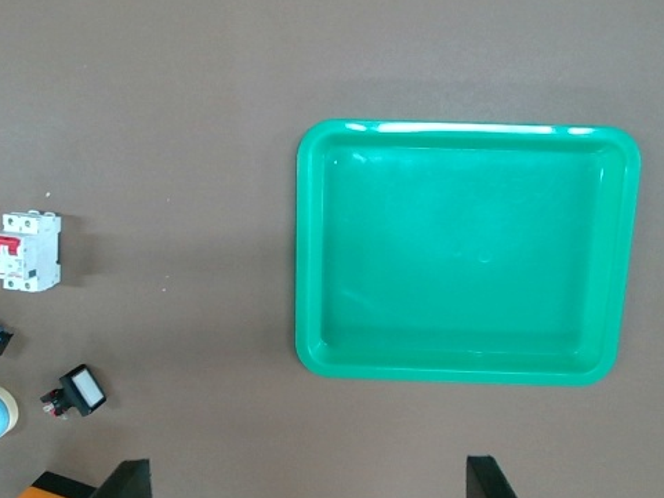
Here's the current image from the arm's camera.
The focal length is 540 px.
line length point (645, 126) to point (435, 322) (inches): 11.3
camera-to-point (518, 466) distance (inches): 23.1
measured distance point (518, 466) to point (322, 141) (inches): 16.5
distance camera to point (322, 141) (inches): 20.7
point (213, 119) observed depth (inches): 21.8
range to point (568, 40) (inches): 20.5
